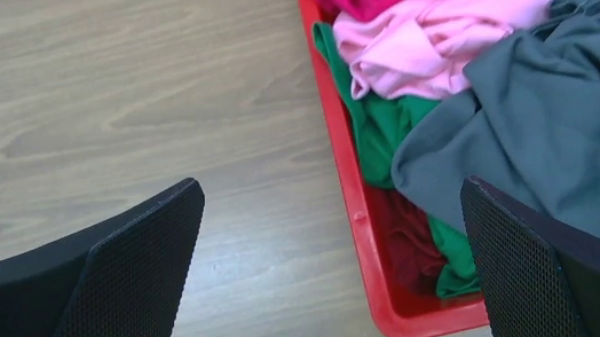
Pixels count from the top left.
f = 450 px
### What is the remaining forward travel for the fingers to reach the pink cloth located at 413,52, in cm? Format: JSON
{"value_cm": 13.2}

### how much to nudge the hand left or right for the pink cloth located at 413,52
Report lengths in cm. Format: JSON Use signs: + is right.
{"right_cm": 4.8}

